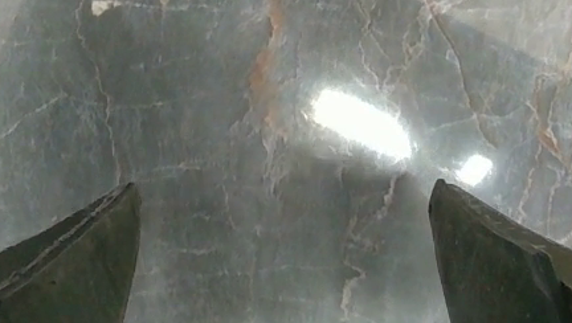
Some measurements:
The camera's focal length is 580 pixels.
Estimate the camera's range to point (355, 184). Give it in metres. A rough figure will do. 0.17m from the camera.
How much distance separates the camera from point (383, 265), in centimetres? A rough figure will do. It's about 17cm away.
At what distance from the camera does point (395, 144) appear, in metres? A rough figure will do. The camera is 0.17m from point (395, 144).
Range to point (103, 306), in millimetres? The depth is 121mm.
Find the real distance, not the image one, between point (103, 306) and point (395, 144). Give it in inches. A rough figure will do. Roughly 4in in a straight line.
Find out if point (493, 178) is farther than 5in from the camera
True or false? True
